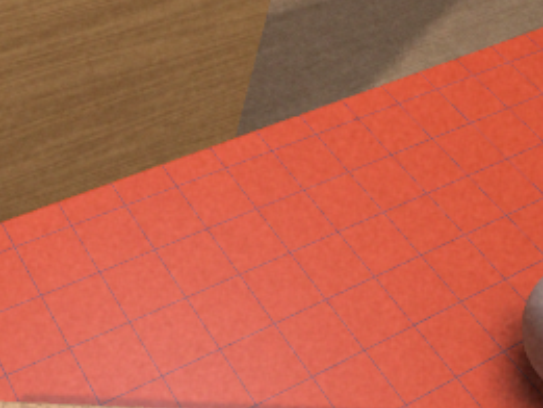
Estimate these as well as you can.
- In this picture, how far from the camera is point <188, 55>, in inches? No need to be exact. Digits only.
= 29
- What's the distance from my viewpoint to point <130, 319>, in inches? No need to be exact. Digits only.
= 9
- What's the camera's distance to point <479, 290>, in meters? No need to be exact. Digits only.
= 0.27
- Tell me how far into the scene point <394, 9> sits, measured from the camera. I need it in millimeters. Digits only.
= 1385
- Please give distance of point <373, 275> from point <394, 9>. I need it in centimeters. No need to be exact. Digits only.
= 117
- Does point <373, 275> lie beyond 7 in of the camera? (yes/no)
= yes
